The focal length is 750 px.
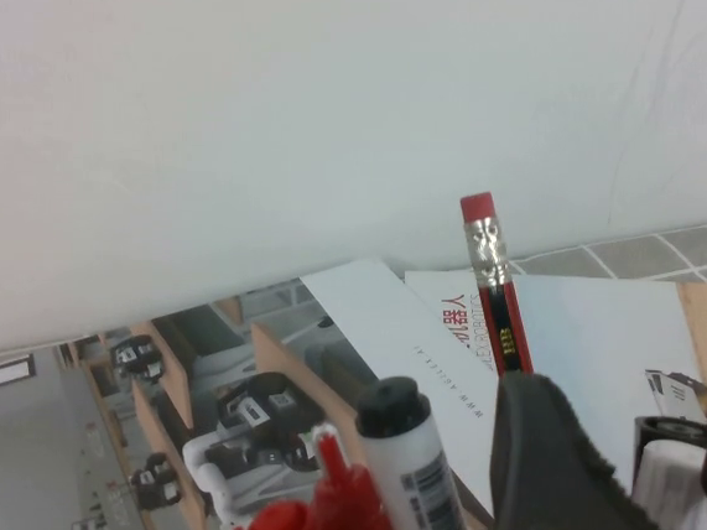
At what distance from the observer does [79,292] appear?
1.285 ft

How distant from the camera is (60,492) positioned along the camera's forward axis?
302 millimetres

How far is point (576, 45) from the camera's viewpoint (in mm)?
394

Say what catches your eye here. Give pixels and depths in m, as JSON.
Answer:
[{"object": "pen", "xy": [406, 458], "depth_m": 0.153}, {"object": "red pencil", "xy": [497, 285], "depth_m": 0.164}]

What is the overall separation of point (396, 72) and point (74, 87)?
15.2cm

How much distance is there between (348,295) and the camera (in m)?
0.401

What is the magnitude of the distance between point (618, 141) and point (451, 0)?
0.463ft

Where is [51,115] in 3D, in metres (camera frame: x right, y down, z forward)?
(-0.136, -0.067, 0.338)

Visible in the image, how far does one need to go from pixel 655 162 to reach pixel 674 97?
0.135 feet

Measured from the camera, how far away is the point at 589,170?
1.454ft

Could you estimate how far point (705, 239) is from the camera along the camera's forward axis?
0.480 meters

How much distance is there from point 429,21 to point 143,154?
152mm

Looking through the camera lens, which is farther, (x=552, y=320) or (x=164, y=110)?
(x=552, y=320)

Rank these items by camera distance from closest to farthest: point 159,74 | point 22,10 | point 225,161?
1. point 22,10
2. point 159,74
3. point 225,161

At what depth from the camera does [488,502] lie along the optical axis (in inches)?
10.62

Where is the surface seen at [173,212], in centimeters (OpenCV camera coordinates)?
(-9.2, -2.7, 38.2)

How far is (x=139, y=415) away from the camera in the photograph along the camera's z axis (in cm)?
33.8

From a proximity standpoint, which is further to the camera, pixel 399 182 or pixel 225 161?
pixel 399 182
